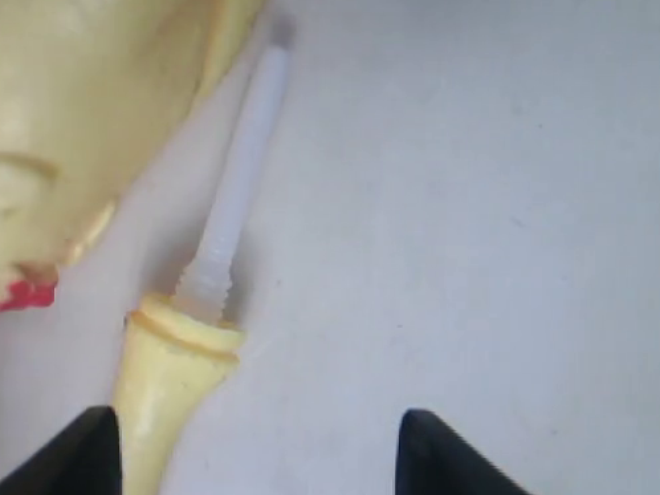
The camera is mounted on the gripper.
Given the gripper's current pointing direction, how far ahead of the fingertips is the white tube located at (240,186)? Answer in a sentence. Projected onto the approach axis, the distance from the fingertips to the white tube located at (240,186) comes to 14.1 cm.
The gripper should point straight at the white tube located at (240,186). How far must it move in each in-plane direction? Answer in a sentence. The planar move that aligns the end effector with the white tube located at (240,186) is 0.7 cm to the left and 1.9 cm up.
